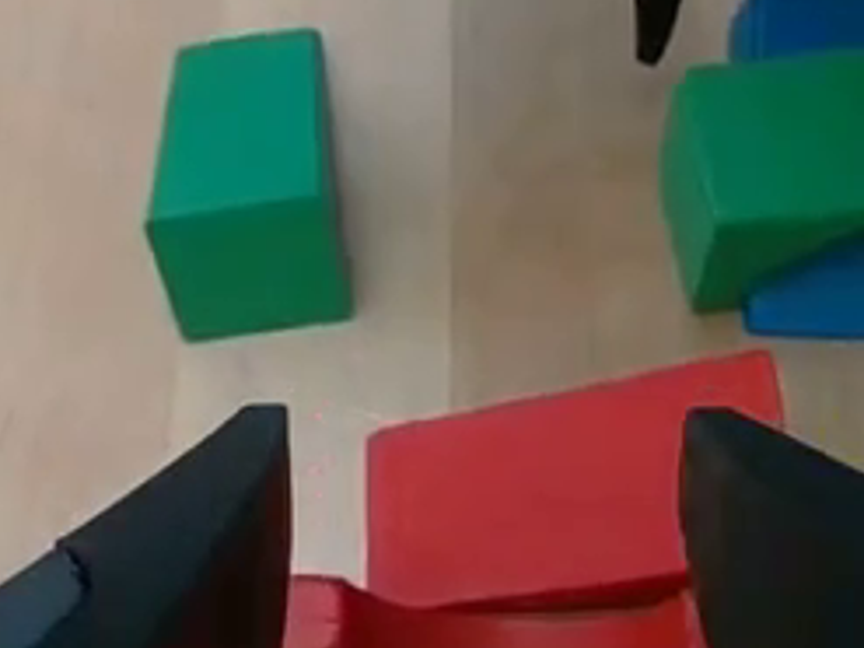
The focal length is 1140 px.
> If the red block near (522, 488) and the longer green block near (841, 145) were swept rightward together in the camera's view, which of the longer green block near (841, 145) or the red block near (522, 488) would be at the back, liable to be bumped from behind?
The red block.
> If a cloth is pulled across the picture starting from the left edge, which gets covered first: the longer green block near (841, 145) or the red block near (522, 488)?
The red block.
